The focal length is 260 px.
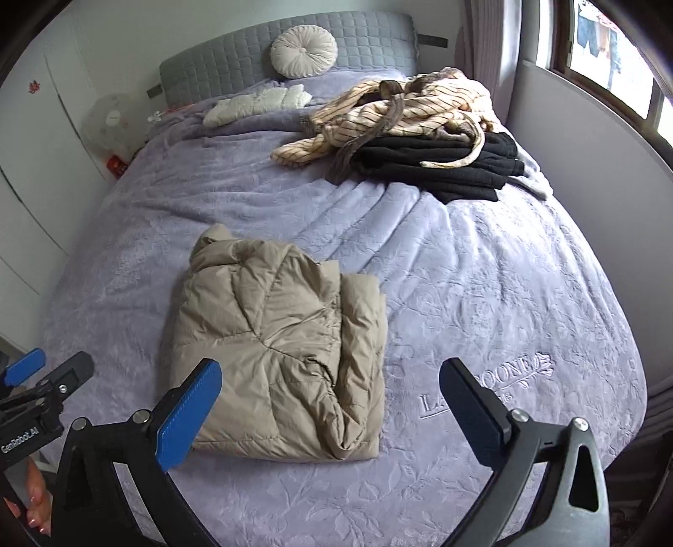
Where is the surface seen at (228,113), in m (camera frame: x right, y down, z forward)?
(-0.422, -0.733, 0.838)

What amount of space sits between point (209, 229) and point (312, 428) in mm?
366

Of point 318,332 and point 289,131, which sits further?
point 289,131

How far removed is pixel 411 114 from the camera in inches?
18.62

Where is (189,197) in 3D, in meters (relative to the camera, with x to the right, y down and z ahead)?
(-0.414, -0.271, 0.654)

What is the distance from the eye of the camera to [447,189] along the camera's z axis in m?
0.486

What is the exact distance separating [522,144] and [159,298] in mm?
1654

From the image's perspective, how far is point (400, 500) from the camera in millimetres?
236

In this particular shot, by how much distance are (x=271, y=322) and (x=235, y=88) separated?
150.4cm

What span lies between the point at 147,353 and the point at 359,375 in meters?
0.399

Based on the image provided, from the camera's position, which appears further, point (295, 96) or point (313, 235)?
point (295, 96)

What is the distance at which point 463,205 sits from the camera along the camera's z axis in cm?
47.8

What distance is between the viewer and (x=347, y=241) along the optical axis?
1.533 feet

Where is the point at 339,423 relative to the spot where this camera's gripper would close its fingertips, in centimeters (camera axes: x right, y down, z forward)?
(0.8, 8.6, 8.6)

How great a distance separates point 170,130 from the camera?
3.225 feet

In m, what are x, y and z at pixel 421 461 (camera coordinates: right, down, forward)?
(0.116, 0.219, 0.262)

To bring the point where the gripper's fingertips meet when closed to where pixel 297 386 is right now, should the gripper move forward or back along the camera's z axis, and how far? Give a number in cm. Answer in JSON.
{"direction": "forward", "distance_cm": 11.2}

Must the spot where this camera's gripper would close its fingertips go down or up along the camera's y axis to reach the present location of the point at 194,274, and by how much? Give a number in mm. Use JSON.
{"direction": "up", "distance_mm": 59}

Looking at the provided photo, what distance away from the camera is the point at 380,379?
0.970 ft

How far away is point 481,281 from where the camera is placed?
38.9 centimetres

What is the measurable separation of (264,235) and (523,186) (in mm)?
660

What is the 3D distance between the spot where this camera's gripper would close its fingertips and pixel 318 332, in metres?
0.161

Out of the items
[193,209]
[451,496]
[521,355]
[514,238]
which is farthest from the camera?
[193,209]

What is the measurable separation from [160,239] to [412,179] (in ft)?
2.084

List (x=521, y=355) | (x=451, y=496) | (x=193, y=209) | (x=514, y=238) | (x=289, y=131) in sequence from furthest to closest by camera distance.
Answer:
1. (x=289, y=131)
2. (x=193, y=209)
3. (x=514, y=238)
4. (x=521, y=355)
5. (x=451, y=496)

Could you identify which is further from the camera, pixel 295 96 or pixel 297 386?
pixel 295 96

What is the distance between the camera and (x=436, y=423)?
288 mm
